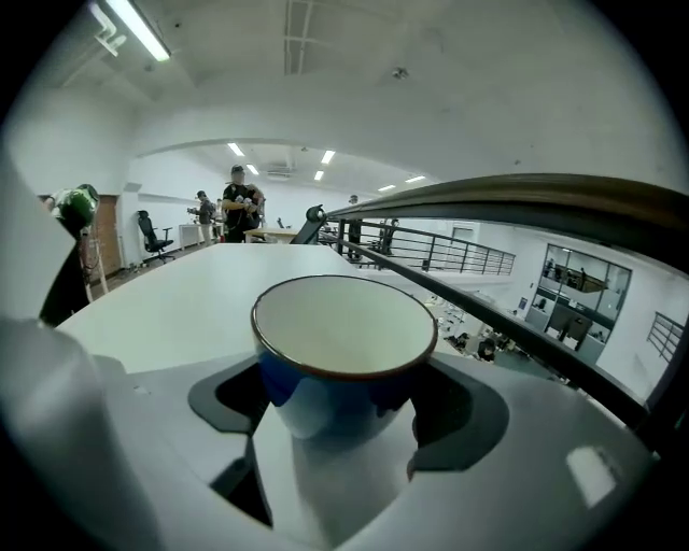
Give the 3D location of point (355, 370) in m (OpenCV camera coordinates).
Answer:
(0.005, 0.045, 0.071)

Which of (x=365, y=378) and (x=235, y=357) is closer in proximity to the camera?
(x=365, y=378)

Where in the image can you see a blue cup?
(340, 359)

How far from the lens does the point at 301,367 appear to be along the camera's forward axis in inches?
2.69

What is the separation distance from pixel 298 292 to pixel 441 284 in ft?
0.925

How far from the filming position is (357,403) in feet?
0.231

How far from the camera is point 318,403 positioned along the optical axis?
7.2 centimetres

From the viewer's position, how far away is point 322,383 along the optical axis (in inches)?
2.63

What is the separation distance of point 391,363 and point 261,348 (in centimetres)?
7.0

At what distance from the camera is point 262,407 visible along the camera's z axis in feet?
0.313

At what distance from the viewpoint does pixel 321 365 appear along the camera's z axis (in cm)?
7.1

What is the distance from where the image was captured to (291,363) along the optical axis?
0.069 meters

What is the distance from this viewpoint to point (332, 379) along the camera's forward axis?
0.065 meters

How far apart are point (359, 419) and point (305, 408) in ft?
0.106

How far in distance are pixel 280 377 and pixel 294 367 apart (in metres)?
0.017

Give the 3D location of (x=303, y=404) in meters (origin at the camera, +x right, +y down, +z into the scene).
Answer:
(-0.023, 0.073, 0.077)
